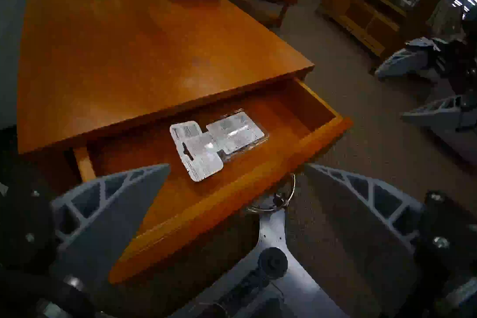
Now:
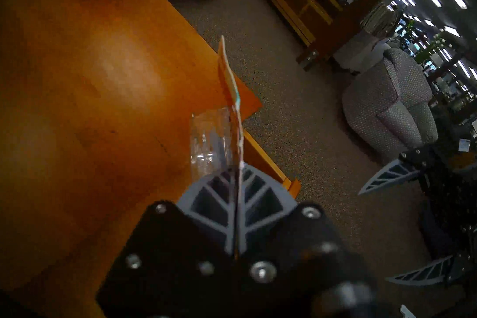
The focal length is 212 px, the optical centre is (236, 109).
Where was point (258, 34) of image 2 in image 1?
[326, 51]
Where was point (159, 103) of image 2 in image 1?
[237, 54]
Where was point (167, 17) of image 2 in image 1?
[240, 16]
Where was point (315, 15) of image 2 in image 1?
[382, 26]
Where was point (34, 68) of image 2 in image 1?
[163, 33]
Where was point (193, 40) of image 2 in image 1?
[259, 28]
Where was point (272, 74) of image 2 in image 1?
[344, 85]
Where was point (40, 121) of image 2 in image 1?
[169, 53]
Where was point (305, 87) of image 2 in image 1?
[381, 97]
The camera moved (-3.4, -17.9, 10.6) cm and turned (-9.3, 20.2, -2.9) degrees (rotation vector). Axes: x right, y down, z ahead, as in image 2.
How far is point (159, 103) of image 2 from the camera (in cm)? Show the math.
Same point in image 1: (237, 54)
Lens distortion: small
With the camera's turn undone = (237, 54) rotated by (9.3, -20.2, 2.9) degrees = (161, 8)
Disparity in y = 8 - 103 = -95 px
Pixels from centre = 8 - 109 = -101 px
Depth = (focal length * move down - pixels from centre * move ahead) / disparity = (212 * (-17.9) - (-101) * 10.6) / (-95) = (-3794.8 - (-1070.6)) / (-95) = -2724.2 / (-95) = 28.7 cm
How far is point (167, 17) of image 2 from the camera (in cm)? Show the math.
Same point in image 1: (240, 16)
Lens distortion: small
With the camera's turn undone = (240, 16) rotated by (9.3, -20.2, 2.9) degrees = (166, -38)
Disparity in y = -38 - 17 = -55 px
Pixels from centre = -38 - 109 = -147 px
Depth = (focal length * move down - pixels from centre * move ahead) / disparity = (212 * (-17.9) - (-147) * 10.6) / (-55) = (-3794.8 - (-1558.2)) / (-55) = -2236.6 / (-55) = 40.7 cm
